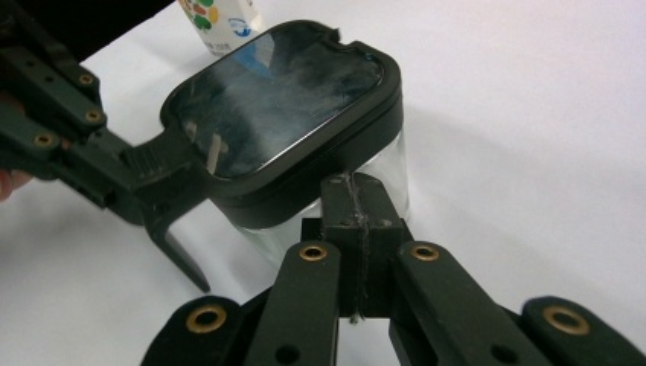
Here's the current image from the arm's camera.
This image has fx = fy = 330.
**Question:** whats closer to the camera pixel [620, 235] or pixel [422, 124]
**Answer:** Pixel [620, 235].

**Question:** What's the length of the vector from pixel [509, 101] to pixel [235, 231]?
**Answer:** About 17.8 cm.

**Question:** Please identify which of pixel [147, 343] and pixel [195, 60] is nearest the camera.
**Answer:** Pixel [147, 343].

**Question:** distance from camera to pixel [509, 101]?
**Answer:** About 19.5 cm.

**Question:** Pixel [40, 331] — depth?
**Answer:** About 18.3 cm.

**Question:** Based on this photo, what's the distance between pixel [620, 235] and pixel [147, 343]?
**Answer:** About 22.0 cm.

